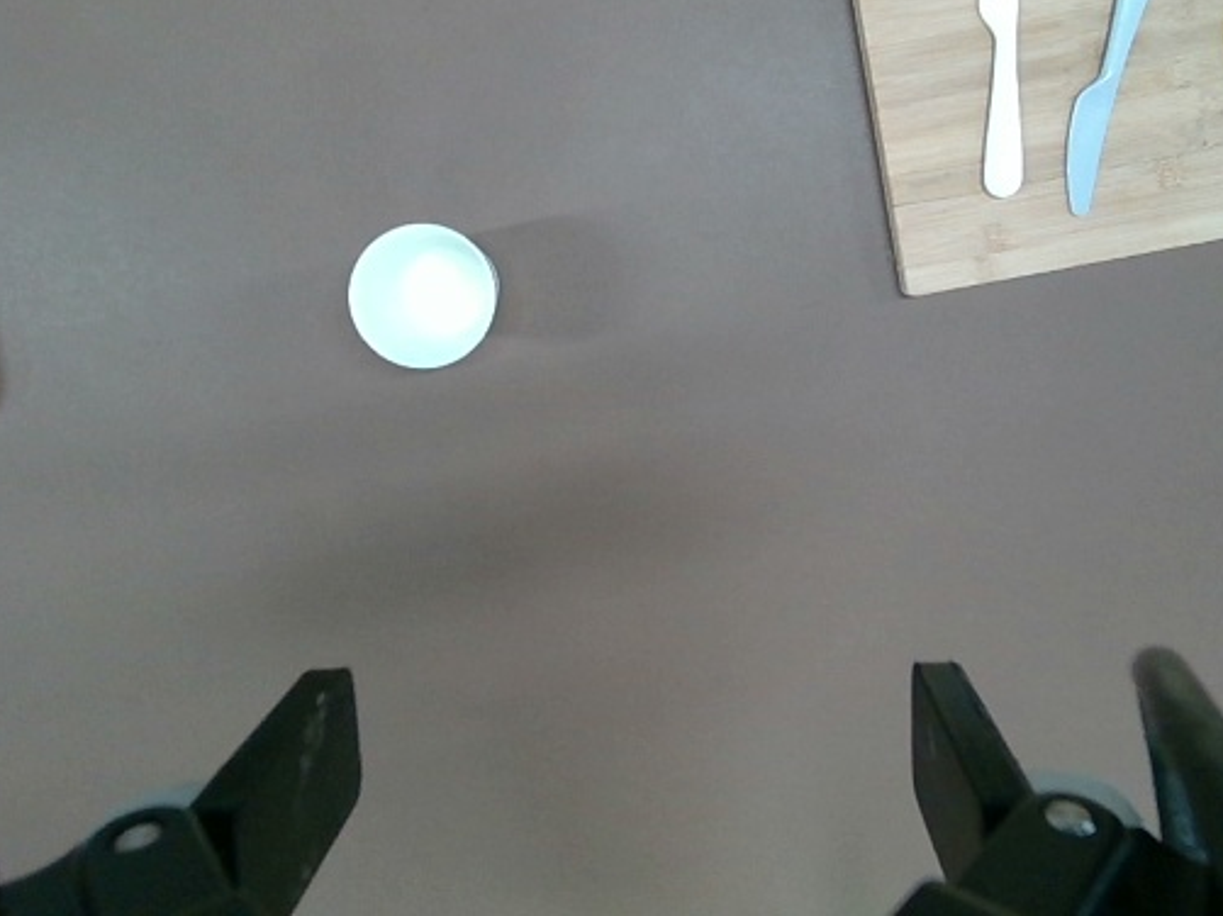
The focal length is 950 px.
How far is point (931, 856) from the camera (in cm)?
62.2
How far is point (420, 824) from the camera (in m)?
0.613
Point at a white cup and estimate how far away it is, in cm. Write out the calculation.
Location: (422, 283)
Endpoints: (371, 244), (474, 348)
Span in pixels = √((474 - 371)² + (348 - 244)²) = 146 px
Actual span ≈ 8.1 cm
Depth = focal length · actual span / span in pixels = 950 · 8.1 / 146 = 52.7 cm
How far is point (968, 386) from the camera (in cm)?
58.4
